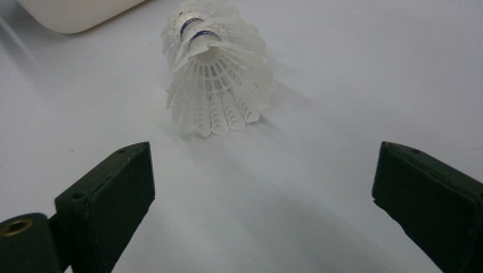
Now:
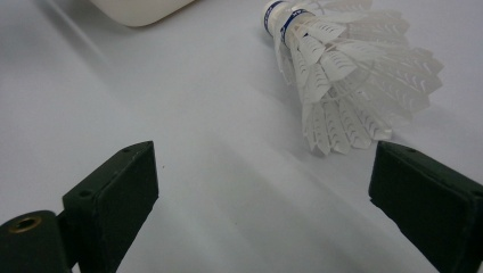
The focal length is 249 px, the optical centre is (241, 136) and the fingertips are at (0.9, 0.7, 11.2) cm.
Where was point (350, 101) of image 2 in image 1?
[231, 92]
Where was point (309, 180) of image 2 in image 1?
[188, 157]
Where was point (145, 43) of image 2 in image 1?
[76, 49]
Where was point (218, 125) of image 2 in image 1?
[125, 116]
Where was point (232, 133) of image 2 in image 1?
[135, 122]
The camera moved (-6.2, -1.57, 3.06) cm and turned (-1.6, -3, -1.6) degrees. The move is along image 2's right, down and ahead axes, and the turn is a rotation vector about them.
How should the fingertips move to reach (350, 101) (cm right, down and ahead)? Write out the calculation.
Match in image 1: (231, 92)
Lens distortion: small
Without the rotation = (231, 92) rotated by (1.6, 3, 1.6) degrees = (245, 85)
Shift in x = 245 - 350 = -105 px
Pixels from centre = 245 - 241 = 4 px
Depth = (focal length * move right - pixels from centre * move ahead) / shift = (249 * (-6.2) - 4 * 3.06) / (-105) = (-1543.8 - 12.24) / (-105) = -1556.04 / (-105) = 14.8 cm
Right of the camera = (x - centre x) * depth / focal length = (350 - 241) * 14.8 / 249 = 6.5 cm
Down from the camera = (y - centre y) * depth / focal length = (101 - 136) * 14.8 / 249 = -2.1 cm
Offset = (right, down, depth) - fingertips = (6.5, -2.1, 14.8) - (0.9, 0.7, 11.2) = (5.6, -2.8, 3.6) cm
Between the fingers? no
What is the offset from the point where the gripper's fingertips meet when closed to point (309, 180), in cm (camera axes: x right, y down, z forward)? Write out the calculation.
Match in image 1: (188, 157)
Lens distortion: small
Without the rotation = (188, 157) rotated by (1.6, 3, 1.6) degrees = (201, 149)
Shift in x = 201 - 309 = -108 px
Pixels from centre = 201 - 241 = -40 px
Depth = (focal length * move right - pixels from centre * move ahead) / shift = (249 * (-6.2) - (-40) * 3.06) / (-108) = (-1543.8 - (-122.4)) / (-108) = -1421.4 / (-108) = 13.2 cm
Right of the camera = (x - centre x) * depth / focal length = (309 - 241) * 13.2 / 249 = 3.6 cm
Down from the camera = (y - centre y) * depth / focal length = (180 - 136) * 13.2 / 249 = 2.3 cm
Offset = (right, down, depth) - fingertips = (3.6, 2.3, 13.2) - (0.9, 0.7, 11.2) = (2.7, 1.6, 2.0) cm
Between the fingers? no
